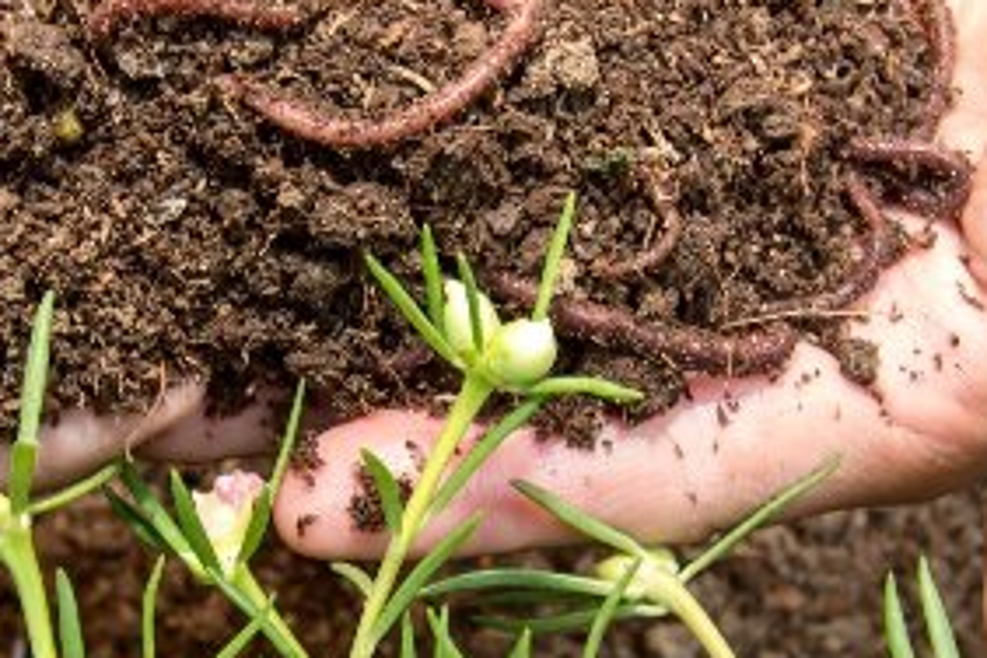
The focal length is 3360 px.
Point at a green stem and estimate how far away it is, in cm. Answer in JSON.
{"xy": [400, 551], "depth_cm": 36.3}
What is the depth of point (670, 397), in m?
0.457
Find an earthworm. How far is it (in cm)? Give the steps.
Location: (432, 103)
Endpoints: (295, 138), (544, 5)
Size in pixels = √((544 − 295)² + (138 − 5)²) = 282 px
Real size ≈ 3.7 cm
Depth = focal length × real size ÷ size in pixels = 3360 × 3.7 ÷ 282 = 44.1 cm
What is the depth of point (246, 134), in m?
0.448
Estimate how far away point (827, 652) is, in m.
0.543
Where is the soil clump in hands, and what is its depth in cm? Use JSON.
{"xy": [330, 120], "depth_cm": 44.7}
